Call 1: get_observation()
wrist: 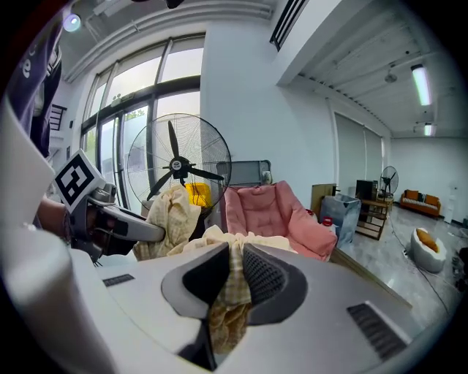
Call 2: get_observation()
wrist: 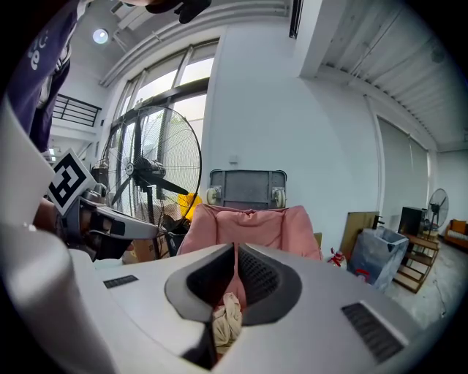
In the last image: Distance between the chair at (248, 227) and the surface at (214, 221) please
0.197 m
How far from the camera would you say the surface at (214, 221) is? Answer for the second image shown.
0.611 m
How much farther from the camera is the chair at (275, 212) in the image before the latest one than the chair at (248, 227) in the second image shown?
0.411 m
